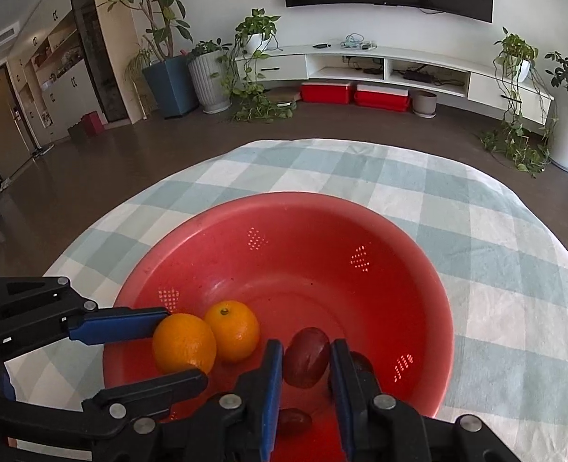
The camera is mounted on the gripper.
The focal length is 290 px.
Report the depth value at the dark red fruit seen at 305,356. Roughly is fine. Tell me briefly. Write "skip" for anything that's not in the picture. The distance from the camera to the dark red fruit seen at 305,356 is 0.11 m.
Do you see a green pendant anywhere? No.
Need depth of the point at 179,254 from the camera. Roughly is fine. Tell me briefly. The range from the camera to the point at 179,254 is 0.19 m.
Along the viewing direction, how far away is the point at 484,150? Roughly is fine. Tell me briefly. The depth of the point at 484,150 is 1.27 m.
